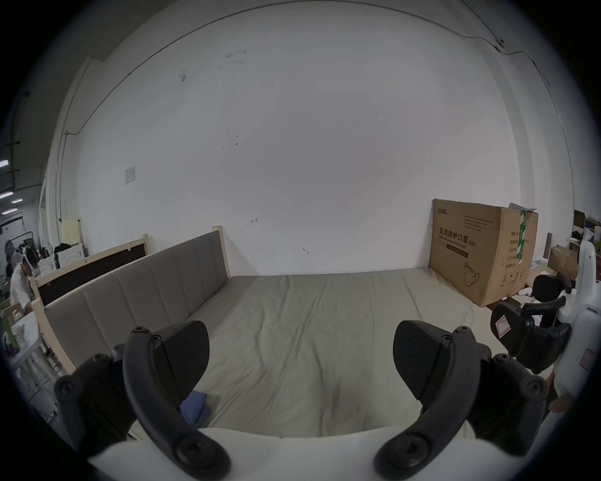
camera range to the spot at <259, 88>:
0.938m
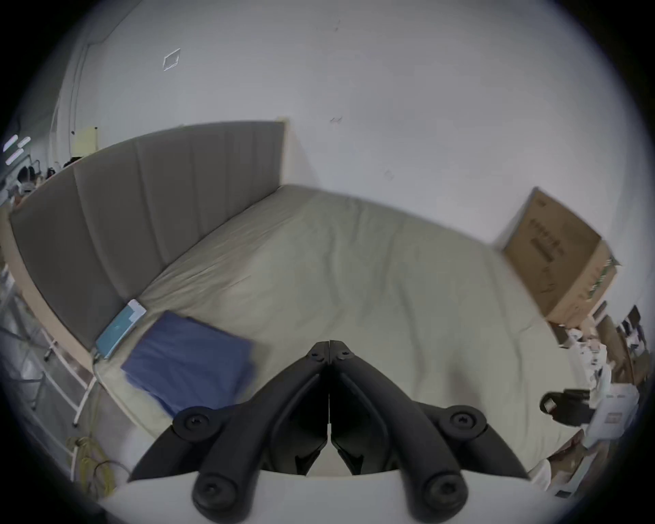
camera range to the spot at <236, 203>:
0.693m
